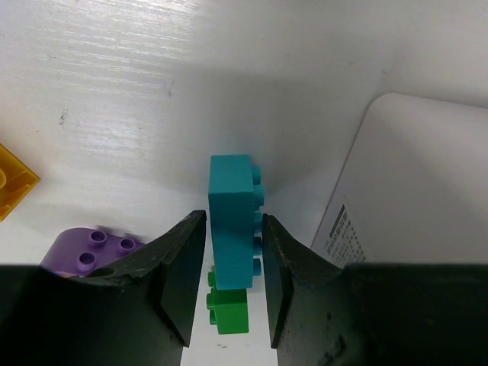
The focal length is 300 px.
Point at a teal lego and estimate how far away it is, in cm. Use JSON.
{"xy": [236, 191], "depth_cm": 12.3}
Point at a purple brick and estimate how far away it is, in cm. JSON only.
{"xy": [80, 251], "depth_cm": 15.6}
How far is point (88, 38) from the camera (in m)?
0.116
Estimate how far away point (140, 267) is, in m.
0.079
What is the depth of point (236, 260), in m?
0.143
